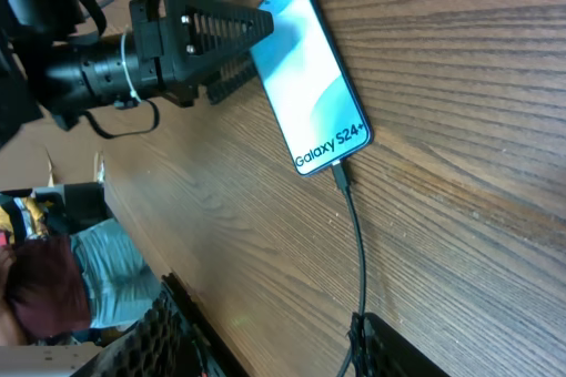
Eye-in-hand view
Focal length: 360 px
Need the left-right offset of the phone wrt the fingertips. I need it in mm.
35 mm right
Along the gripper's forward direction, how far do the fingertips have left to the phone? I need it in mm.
237 mm
